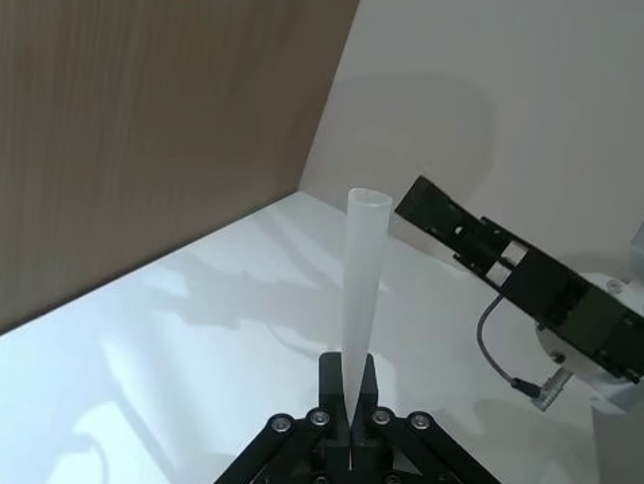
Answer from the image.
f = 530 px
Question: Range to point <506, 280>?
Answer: 0.227 m

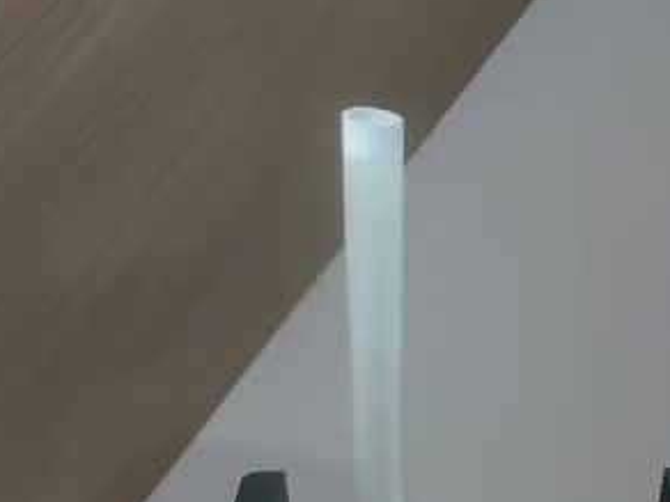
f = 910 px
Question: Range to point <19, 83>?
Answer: 0.419 m

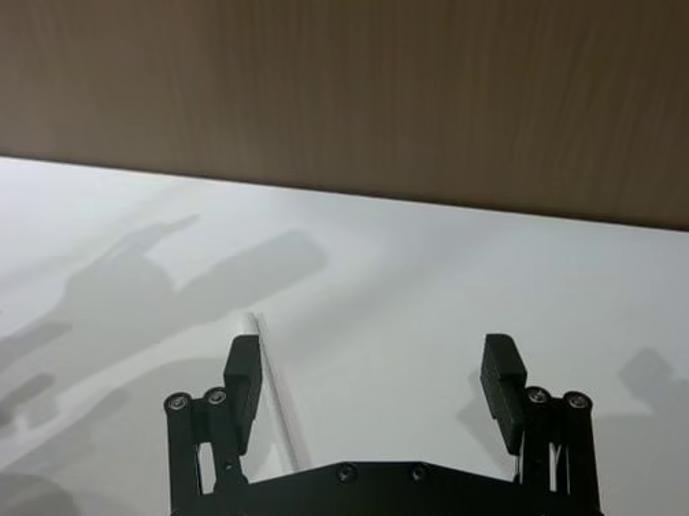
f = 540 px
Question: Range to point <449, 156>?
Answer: 0.402 m

